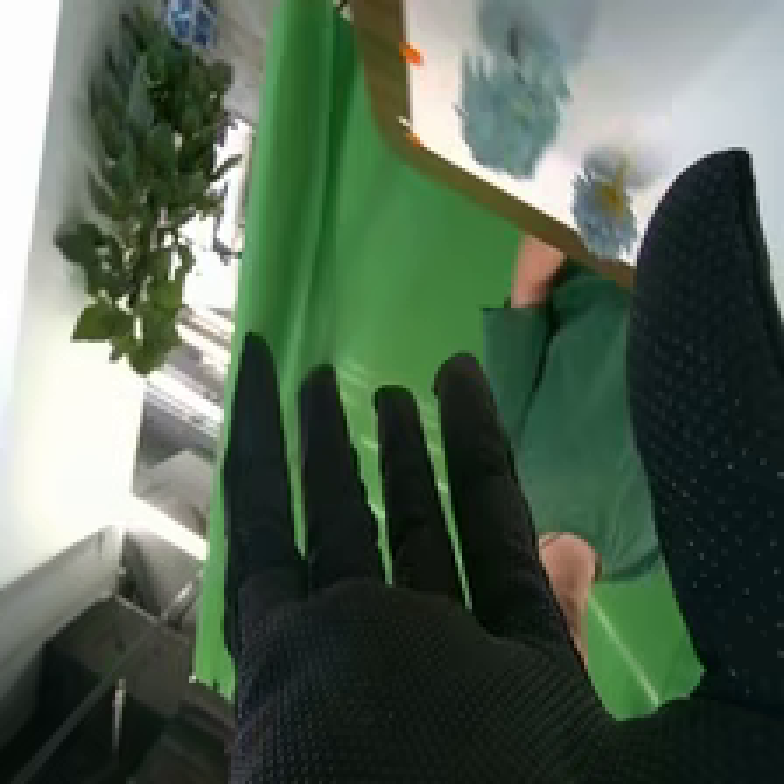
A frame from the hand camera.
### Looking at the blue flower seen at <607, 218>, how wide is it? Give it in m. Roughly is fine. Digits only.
0.03

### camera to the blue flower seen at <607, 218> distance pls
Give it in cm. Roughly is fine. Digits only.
21

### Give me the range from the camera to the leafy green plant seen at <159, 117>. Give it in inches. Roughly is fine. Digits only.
104

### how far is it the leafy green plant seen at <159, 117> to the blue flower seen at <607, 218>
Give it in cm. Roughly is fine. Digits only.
313

